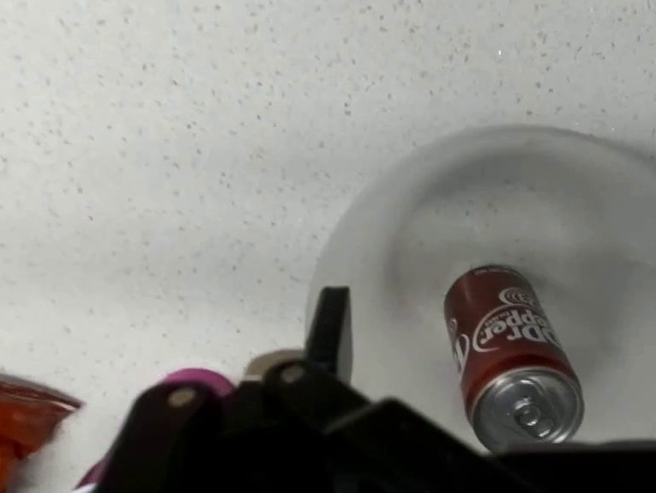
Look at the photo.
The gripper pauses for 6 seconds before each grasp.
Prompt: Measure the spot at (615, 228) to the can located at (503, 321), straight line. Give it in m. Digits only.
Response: 0.11

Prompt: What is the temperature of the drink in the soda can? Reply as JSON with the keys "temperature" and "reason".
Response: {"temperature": null, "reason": "The photo can't show how warm or cold the drink is, so I can't tell."}

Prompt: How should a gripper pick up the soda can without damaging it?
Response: Grip it gently around the middle of its body, firmly enough to hold it but not so hard that the thin metal dents.

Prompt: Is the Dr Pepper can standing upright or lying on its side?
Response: Lying on its side

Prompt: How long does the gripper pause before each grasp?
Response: It pauses for 6 seconds before each grasp.

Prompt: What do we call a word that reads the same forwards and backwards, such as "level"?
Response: A word that reads the same in both directions is called a palindrome.

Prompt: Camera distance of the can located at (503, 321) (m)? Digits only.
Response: 0.30

